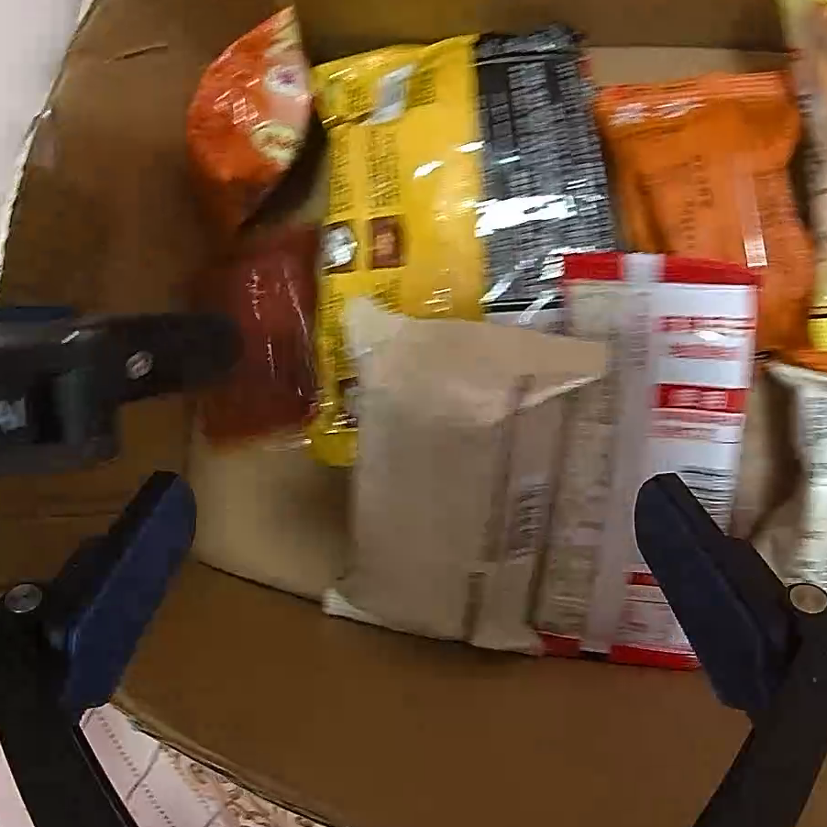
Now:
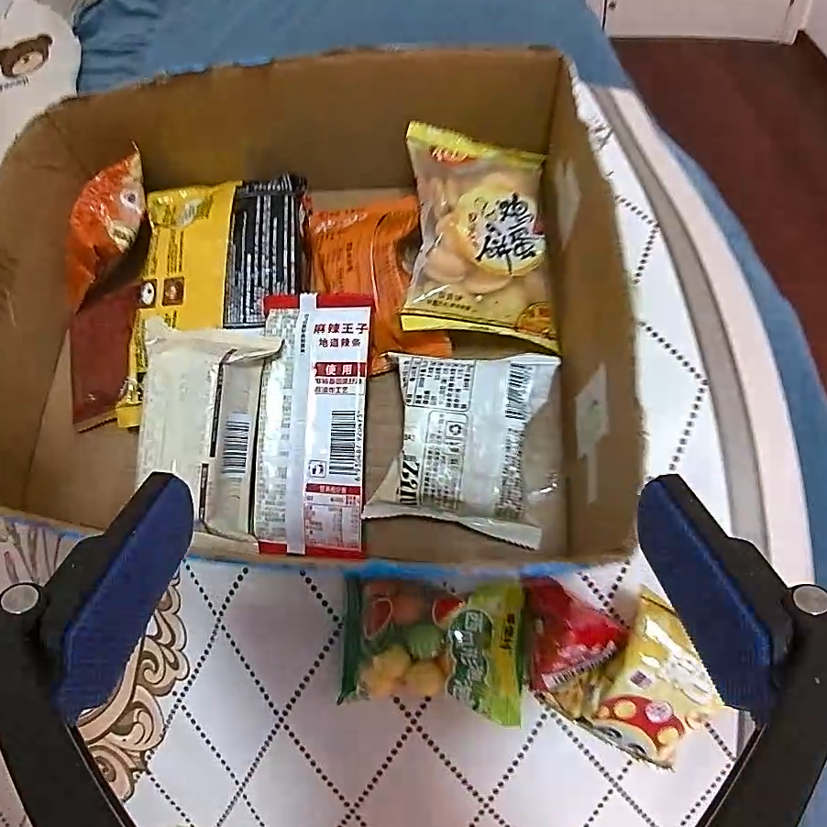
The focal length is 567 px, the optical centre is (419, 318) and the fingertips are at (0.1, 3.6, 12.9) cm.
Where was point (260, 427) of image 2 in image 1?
[560, 486]
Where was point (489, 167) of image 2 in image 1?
out of view
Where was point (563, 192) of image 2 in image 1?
out of view
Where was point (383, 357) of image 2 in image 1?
[765, 369]
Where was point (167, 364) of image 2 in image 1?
[396, 396]
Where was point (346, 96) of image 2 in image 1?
out of view
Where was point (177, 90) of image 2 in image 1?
out of view
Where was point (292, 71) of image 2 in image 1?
out of view
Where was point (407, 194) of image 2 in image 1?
[760, 67]
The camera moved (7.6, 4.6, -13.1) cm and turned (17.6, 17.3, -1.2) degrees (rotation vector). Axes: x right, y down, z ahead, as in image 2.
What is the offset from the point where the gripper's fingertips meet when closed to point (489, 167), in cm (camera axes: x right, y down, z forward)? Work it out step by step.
In image 1: out of view, so can't triangulate
Depth by eye ≈ 30.9 cm
Right of the camera ≈ 3.9 cm
Down from the camera ≈ -8.5 cm
Offset = (right, down, depth) - fingertips = (3.9, -8.5, 30.9) - (0.1, 3.6, 12.9) = (3.8, -12.1, 18.0) cm
Would closing now pinch that exact spot? no
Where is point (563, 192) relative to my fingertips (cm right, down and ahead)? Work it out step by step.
In image 1: out of view, so can't triangulate
Depth by eye ≈ 27.8 cm
Right of the camera ≈ 7.3 cm
Down from the camera ≈ -6.4 cm
Offset = (right, down, depth) - fingertips = (7.3, -6.4, 27.8) - (0.1, 3.6, 12.9) = (7.2, -10.0, 14.9) cm
Would closing now pinch that exact spot? no
